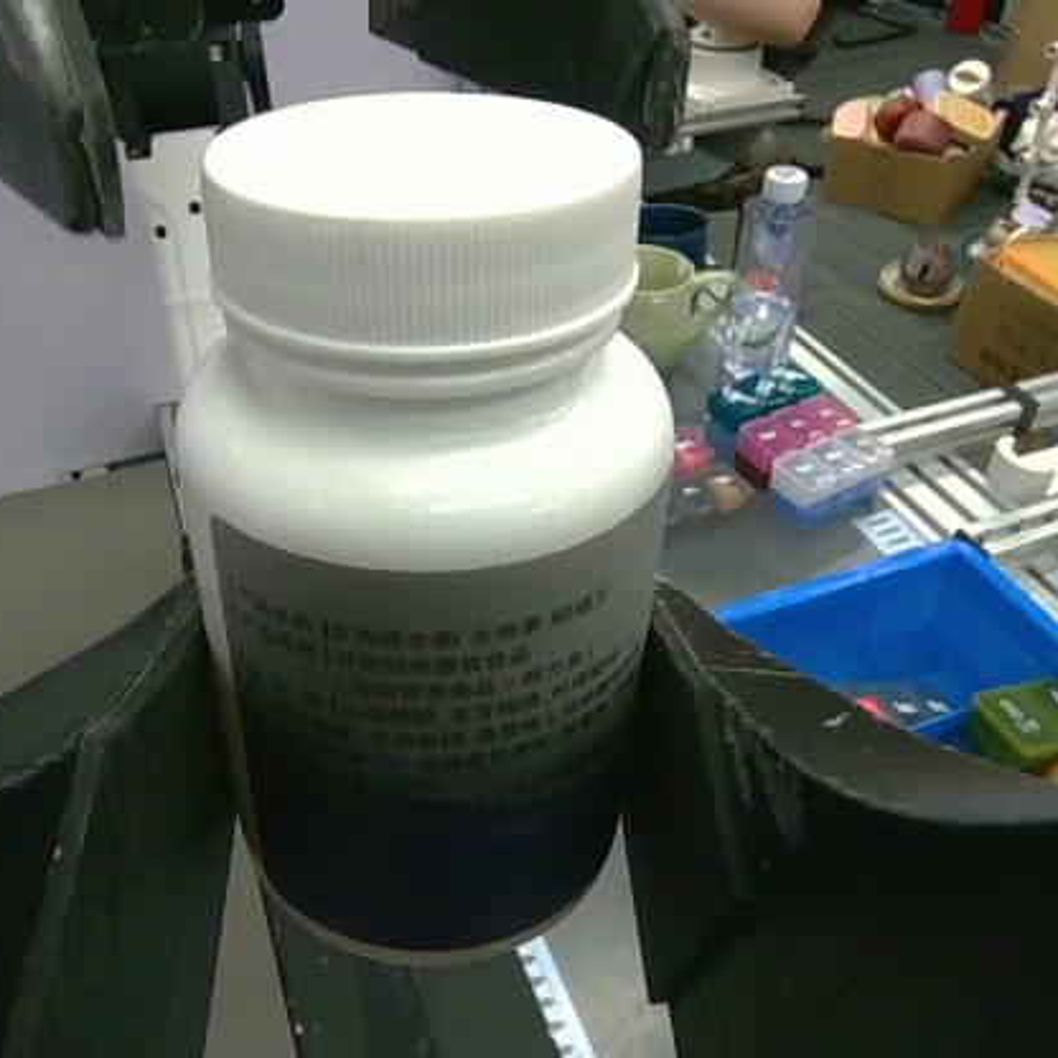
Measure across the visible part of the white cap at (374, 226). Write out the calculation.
Physical size ≈ 3.6 cm
Edge pixels: (207, 226), (637, 226)
Size in pixels = 637 - 207 = 430 px
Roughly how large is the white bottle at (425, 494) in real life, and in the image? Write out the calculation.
Physical size ≈ 9.4 cm
Edge pixels: (425, 95), (425, 960)
Size in pixels = 960 - 95 = 865 px
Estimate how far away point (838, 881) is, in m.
0.063
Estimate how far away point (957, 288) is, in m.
2.451
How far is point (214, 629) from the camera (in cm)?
10.4
